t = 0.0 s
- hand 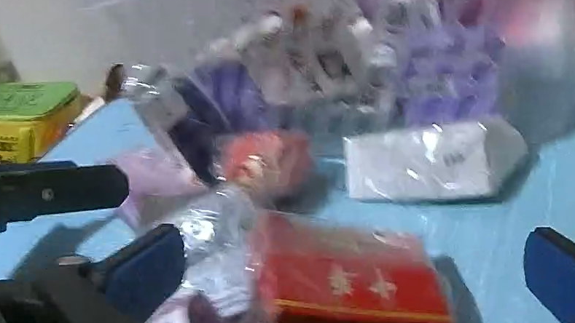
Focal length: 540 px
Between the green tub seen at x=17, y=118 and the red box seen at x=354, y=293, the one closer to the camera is the red box.
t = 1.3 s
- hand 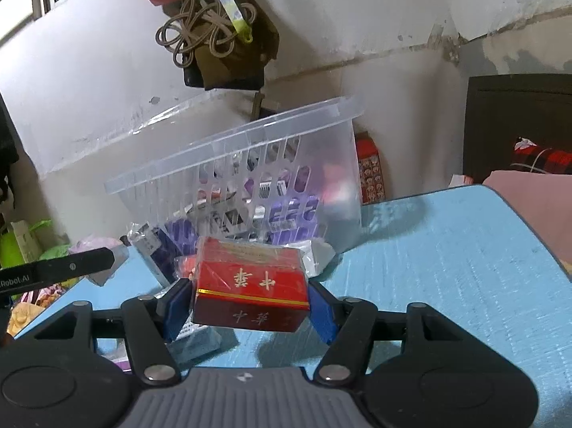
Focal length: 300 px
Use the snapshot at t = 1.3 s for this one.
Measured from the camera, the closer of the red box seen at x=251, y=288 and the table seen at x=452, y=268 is the red box.
